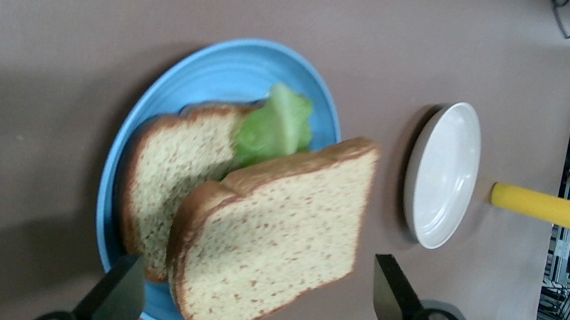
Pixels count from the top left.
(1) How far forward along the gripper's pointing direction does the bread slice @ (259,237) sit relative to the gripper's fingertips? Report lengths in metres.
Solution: 0.067 m.
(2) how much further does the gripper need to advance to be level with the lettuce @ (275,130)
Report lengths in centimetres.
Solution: 8.2 cm.
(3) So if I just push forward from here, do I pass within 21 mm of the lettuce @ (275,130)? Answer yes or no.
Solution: No.
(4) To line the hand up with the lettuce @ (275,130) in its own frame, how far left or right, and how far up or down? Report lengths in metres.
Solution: Right by 0.005 m, up by 0.046 m.
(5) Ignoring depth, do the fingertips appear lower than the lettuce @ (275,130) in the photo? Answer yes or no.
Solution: Yes.
